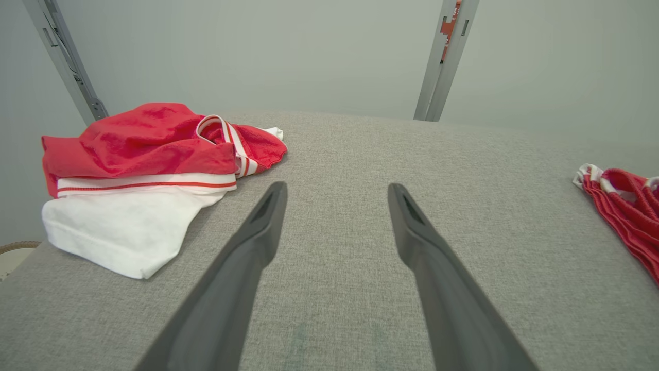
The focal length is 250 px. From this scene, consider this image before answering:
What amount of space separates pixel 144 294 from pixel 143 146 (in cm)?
15.3

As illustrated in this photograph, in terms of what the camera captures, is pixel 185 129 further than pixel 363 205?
Yes

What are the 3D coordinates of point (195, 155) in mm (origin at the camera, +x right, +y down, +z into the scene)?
(-123, -20, 231)

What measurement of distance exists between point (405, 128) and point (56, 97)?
700 millimetres

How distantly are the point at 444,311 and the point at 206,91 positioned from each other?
2.632 ft

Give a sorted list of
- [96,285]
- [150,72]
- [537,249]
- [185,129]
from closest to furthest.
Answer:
[96,285] < [537,249] < [185,129] < [150,72]

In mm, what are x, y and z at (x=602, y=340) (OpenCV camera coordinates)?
(183, 110, 154)

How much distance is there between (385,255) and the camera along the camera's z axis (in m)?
0.198

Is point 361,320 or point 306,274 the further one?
point 306,274

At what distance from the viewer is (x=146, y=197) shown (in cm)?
20.9

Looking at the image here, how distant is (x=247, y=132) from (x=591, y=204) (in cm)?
37.8

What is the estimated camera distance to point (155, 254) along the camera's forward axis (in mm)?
187

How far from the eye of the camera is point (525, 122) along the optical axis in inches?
27.75

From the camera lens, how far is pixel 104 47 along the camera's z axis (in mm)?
648

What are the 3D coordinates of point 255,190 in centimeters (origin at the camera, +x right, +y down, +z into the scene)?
(-7.4, 1.3, 25.1)

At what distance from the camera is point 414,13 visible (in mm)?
571

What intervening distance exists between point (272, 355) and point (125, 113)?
292 mm

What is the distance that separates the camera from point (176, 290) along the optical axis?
0.172m

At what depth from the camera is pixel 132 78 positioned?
69.7 cm

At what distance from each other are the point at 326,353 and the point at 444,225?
14.2 cm

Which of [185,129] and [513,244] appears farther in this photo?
[185,129]

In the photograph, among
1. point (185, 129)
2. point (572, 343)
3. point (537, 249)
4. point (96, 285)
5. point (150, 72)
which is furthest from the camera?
point (150, 72)

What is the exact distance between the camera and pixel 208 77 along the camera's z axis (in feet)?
2.252
